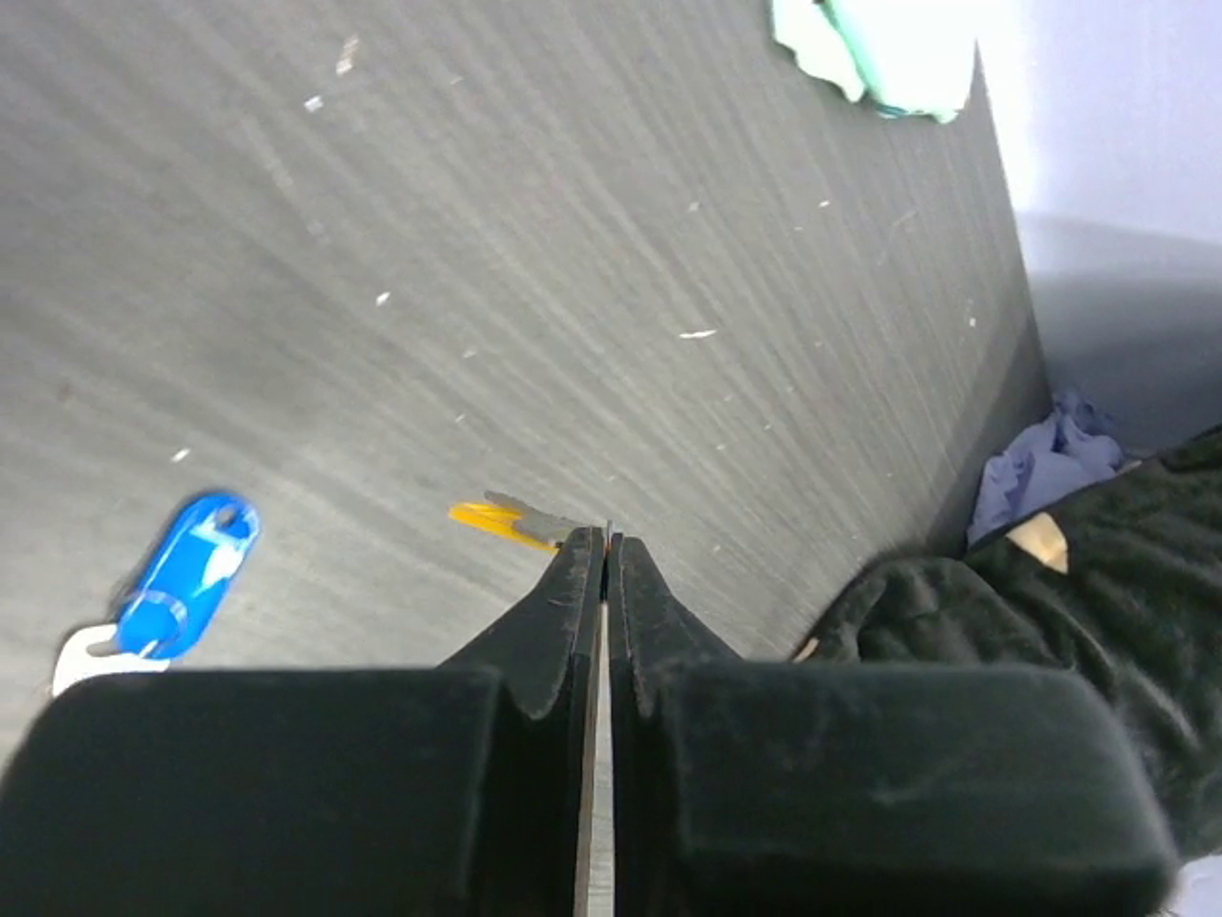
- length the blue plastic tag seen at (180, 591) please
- roughly 4.7 cm
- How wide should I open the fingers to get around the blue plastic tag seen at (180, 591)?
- roughly 2.1 cm
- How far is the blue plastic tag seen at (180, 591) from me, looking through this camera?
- roughly 20.0 cm
